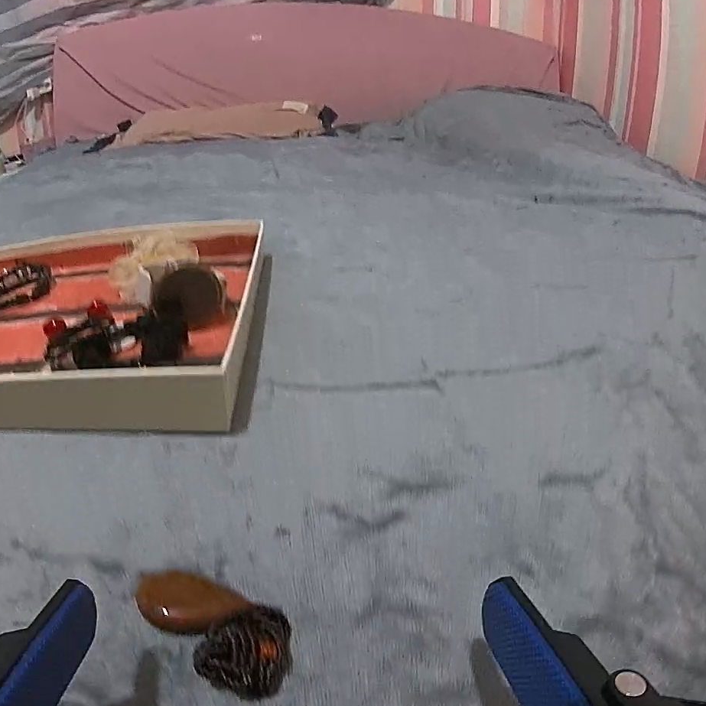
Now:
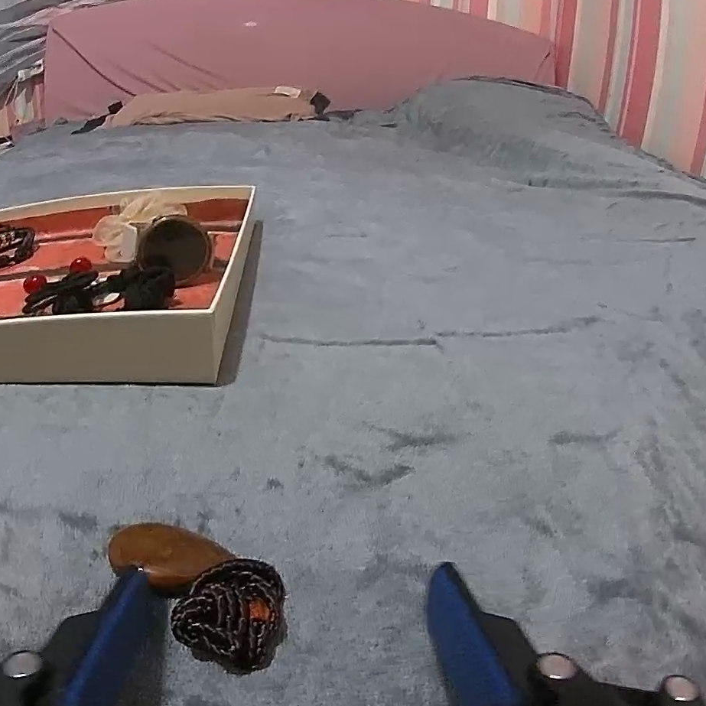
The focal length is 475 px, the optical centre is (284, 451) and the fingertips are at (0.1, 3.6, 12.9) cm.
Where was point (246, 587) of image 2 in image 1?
[257, 628]
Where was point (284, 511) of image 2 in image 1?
[291, 556]
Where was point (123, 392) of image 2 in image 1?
[143, 442]
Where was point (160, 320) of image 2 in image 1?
[175, 378]
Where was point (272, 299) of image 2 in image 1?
[281, 341]
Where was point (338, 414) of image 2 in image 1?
[342, 462]
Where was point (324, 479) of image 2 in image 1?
[327, 526]
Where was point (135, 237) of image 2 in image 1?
[148, 284]
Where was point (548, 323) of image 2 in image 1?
[547, 356]
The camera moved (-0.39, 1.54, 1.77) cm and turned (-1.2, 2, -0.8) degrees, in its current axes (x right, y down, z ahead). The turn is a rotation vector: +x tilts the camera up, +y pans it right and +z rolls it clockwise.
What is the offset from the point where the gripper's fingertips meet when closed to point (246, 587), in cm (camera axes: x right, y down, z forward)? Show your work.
Same point in image 1: (257, 628)
Lens distortion: too large to triangulate
Depth ≈ 11.9 cm
Right of the camera = (x - centre x) · depth / focal length = (246 - 284) · 11.9 / 475 = -1.0 cm
Down from the camera = (y - centre y) · depth / focal length = (587 - 451) · 11.9 / 475 = 3.4 cm
From the fingertips = (right, down, depth) - fingertips = (-1.0, 3.4, 11.9) - (0.1, 3.6, 12.9) = (-1.1, -0.2, -1.0) cm
If I closed now, would that point be between the fingertips? yes
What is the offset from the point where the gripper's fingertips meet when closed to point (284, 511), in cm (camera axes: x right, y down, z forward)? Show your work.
Same point in image 1: (291, 556)
Lens distortion: small
With the camera's turn undone = (291, 556) rotated by (1.2, -2, 0.8) degrees = (273, 546)
Shift in y = 546 - 511 = 35 px
Pixels from centre = 546 - 451 = 95 px
Depth = (focal length · move down - pixels from centre · move ahead) / shift = (475 · 1.54 - 95 · 1.77) / 35 = (731.5 - 168.15) / 35 = 563.35 / 35 = 16.1 cm
Right of the camera = (x - centre x) · depth / focal length = (284 - 284) · 16.1 / 475 = 0.0 cm
Down from the camera = (y - centre y) · depth / focal length = (511 - 451) · 16.1 / 475 = 2.0 cm
From the fingertips = (right, down, depth) - fingertips = (0.0, 2.0, 16.1) - (0.1, 3.6, 12.9) = (-0.1, -1.6, 3.2) cm
If I closed now, would that point be between the fingertips? no
